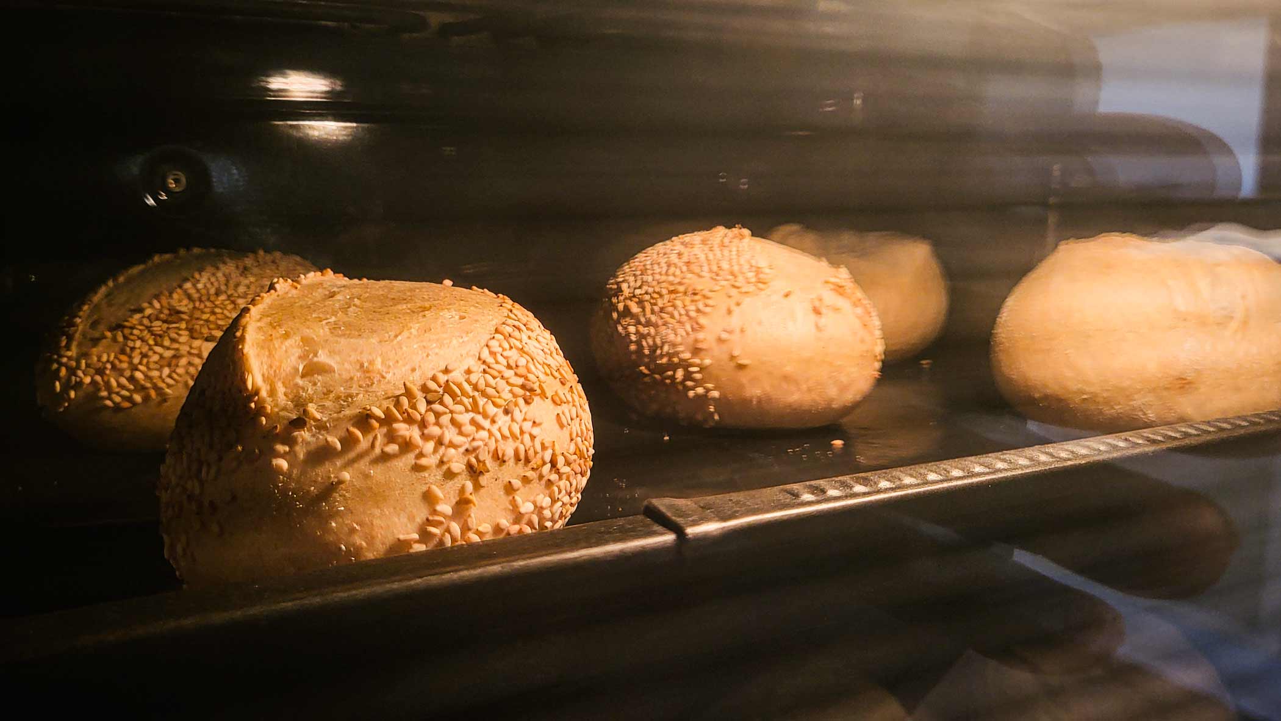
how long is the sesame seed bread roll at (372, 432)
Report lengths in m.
It's about 0.106 meters long.
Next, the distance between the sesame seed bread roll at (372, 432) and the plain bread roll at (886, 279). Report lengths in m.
About 0.240 meters, straight-line.
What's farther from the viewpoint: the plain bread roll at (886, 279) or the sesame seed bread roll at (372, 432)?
That's the plain bread roll.
